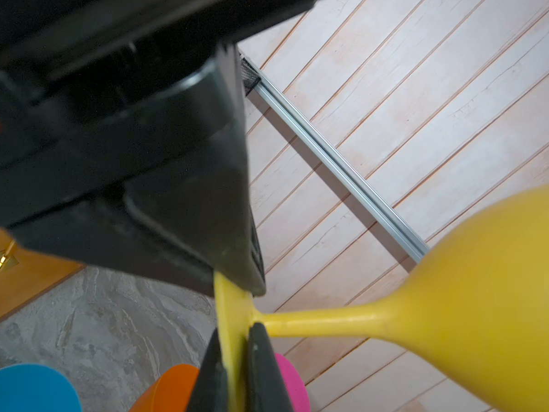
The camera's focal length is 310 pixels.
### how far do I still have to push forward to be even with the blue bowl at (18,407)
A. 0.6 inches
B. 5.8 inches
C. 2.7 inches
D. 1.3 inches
C

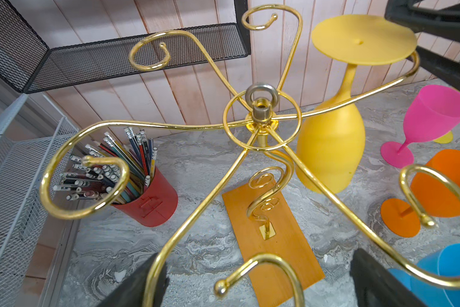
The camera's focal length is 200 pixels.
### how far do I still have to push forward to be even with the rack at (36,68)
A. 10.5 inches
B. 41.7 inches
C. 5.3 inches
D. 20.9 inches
A

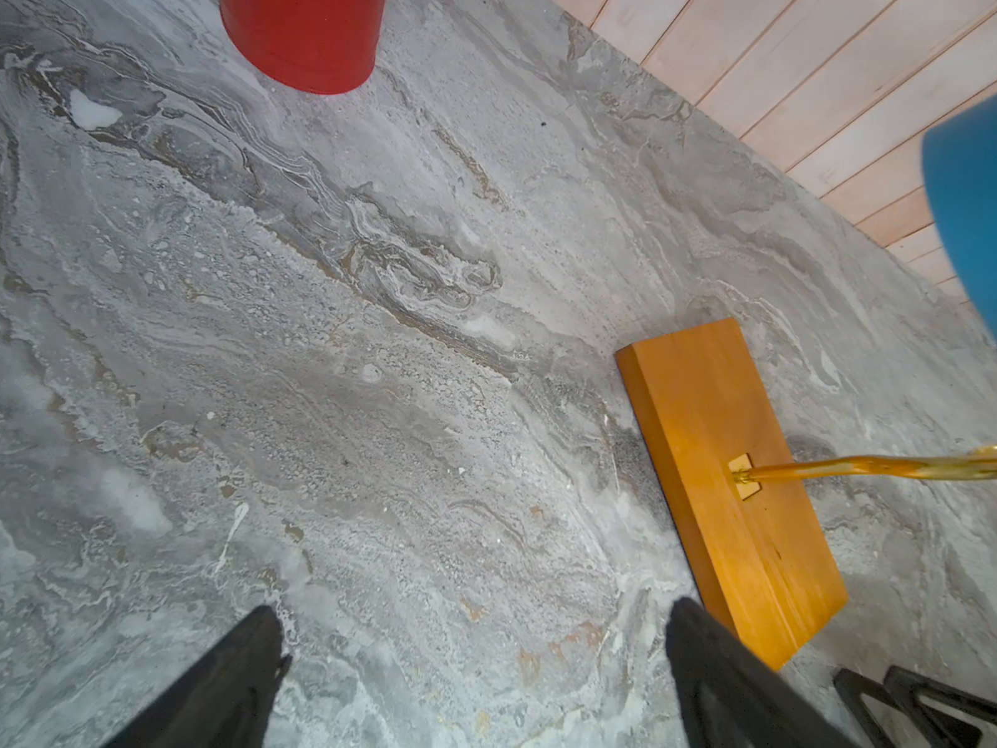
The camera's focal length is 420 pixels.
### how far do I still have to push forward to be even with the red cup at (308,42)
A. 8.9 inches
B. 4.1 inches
A

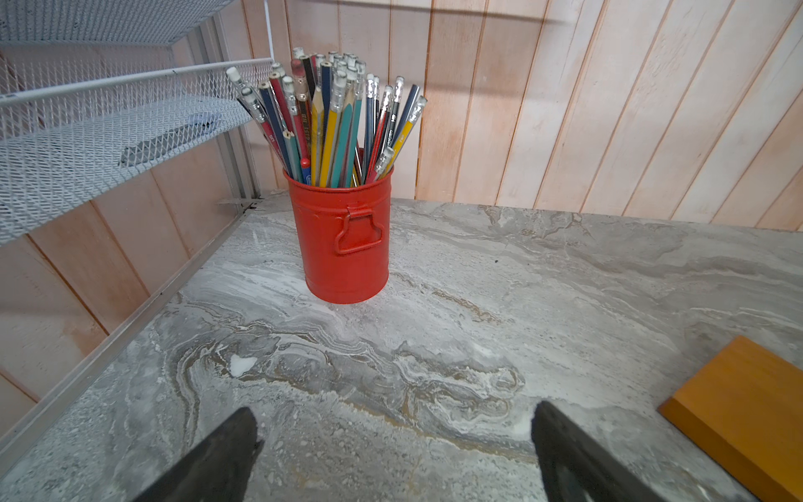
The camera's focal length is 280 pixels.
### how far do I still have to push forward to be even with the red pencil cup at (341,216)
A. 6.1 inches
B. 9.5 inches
A

